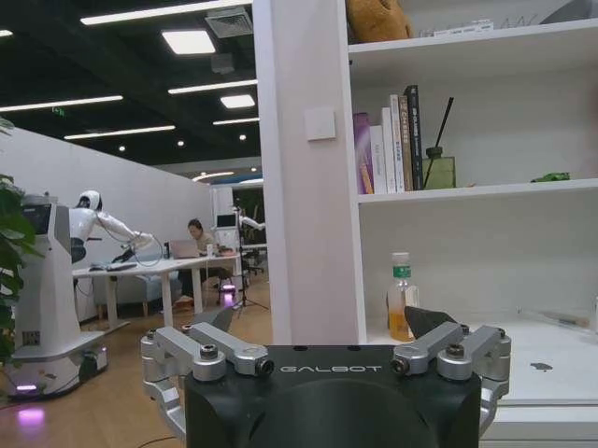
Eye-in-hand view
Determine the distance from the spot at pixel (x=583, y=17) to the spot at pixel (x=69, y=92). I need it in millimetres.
6930 millimetres
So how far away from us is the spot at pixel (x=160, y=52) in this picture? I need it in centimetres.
557.2 centimetres
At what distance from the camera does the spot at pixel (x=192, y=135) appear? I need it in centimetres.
675.4 centimetres
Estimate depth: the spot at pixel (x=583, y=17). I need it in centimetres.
81.7 centimetres
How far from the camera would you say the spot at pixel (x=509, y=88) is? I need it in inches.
40.3 inches
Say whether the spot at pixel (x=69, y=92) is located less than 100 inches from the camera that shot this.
No
